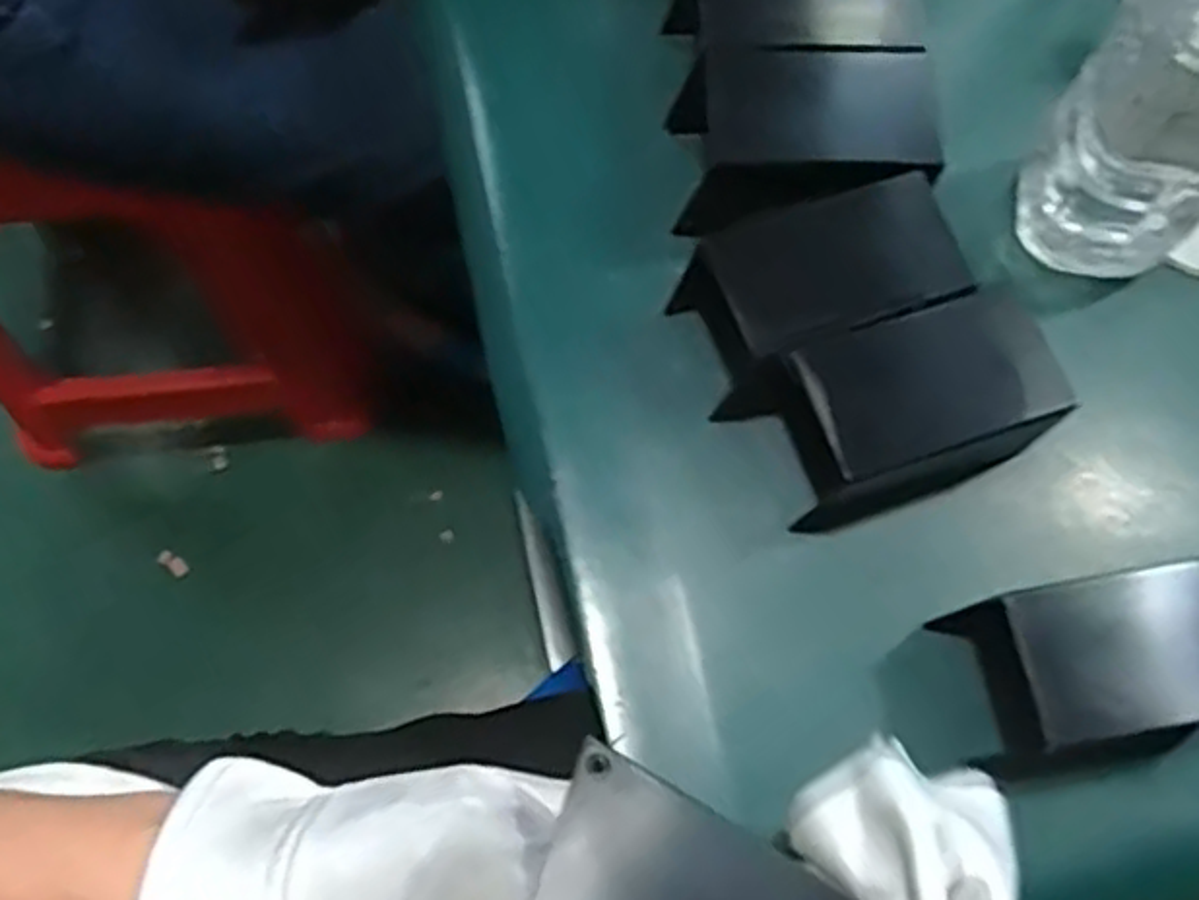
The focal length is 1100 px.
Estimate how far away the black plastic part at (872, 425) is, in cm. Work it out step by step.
Edge pixels: (716, 421), (1019, 307)
Real size ≈ 12.6 cm
Size in pixels = sqrt((1019 - 716)^2 + (421 - 307)^2) = 324 px
Distance = focal length * real size / size in pixels = 1100 * 12.6 / 324 = 42.8 cm
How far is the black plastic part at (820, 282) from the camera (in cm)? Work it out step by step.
Edge pixels: (669, 314), (931, 190)
Real size ≈ 11.7 cm
Size in pixels = sqrt((931 - 669)^2 + (314 - 190)^2) = 290 px
Distance = focal length * real size / size in pixels = 1100 * 11.7 / 290 = 44.4 cm
